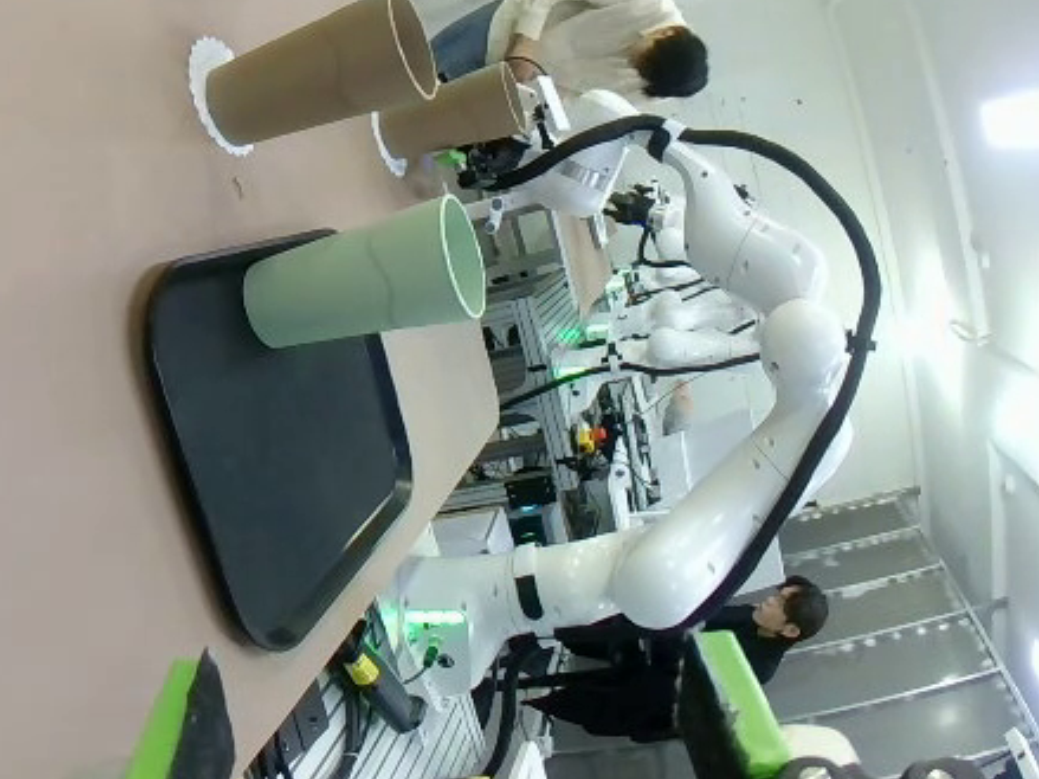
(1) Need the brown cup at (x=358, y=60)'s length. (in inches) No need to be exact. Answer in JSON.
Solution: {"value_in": 7}
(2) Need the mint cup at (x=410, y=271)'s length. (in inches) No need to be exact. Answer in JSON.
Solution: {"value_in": 7}
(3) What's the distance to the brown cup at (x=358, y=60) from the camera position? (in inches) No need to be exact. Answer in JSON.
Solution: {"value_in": 22}
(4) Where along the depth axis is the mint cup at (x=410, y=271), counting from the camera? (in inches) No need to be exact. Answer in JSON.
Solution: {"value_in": 22}
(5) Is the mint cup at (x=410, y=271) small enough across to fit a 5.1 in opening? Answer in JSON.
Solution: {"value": true}
